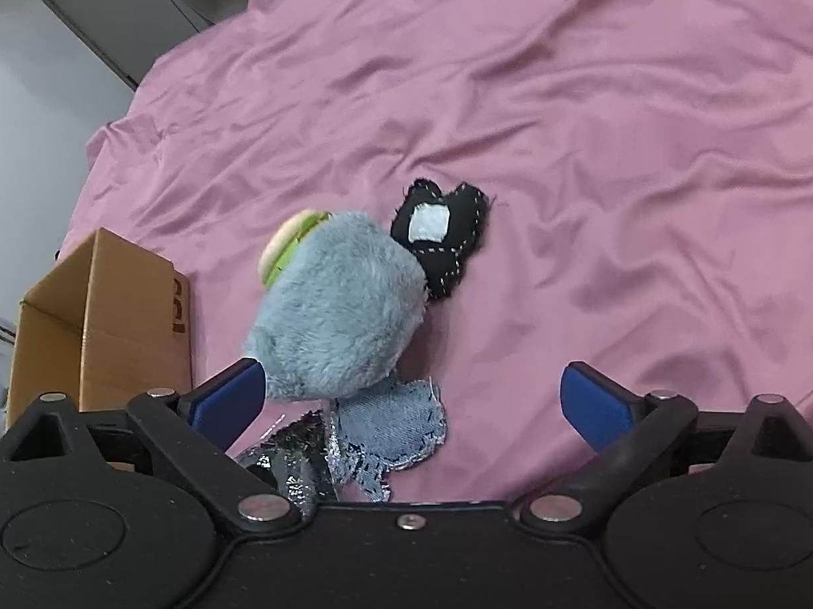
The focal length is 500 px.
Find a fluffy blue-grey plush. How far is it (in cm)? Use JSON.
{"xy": [339, 315], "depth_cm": 20.8}
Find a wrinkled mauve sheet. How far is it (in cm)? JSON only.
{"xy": [691, 123], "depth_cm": 24.8}
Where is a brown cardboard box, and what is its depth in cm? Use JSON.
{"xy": [103, 330], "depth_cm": 27.0}
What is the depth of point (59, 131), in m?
1.238
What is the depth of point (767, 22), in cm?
25.6
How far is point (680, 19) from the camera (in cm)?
28.5
